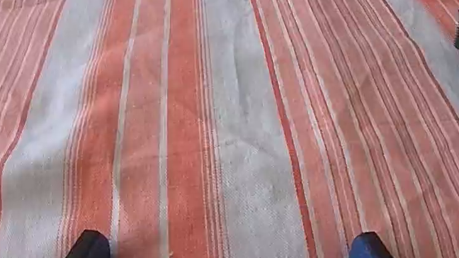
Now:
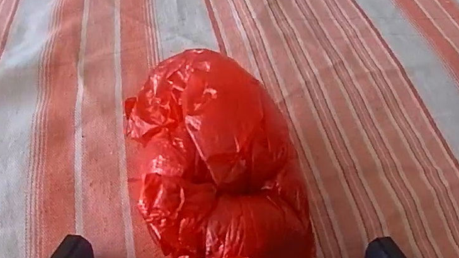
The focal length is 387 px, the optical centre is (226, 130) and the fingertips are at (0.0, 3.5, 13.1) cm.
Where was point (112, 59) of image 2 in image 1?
[156, 165]
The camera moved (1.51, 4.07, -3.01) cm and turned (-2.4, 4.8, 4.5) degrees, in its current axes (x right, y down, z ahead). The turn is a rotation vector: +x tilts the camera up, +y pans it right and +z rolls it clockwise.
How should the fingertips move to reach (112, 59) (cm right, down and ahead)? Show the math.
Same point in image 1: (156, 165)
Lens distortion: small
Corrected for the turn = (156, 165) rotated by (2.4, -4.8, -4.5) degrees = (125, 156)
Parallax in y = 156 - 59 = 97 px
Pixels from centre = 156 - 130 = 26 px
Depth = (focal length * move down - pixels from centre * move ahead) / parallax = (387 * 4.07 - 26 * (-3.01)) / 97 = (1575.09 - (-78.26)) / 97 = 1653.35 / 97 = 17.0 cm
Right of the camera: about -5.3 cm
Down from the camera: about -3.3 cm
From the fingertips = (right, down, depth) - fingertips = (-5.3, -3.3, 17.0) - (0.0, 3.5, 13.1) = (-5.3, -6.8, 3.9) cm
Would the fingertips close on that exact spot? no
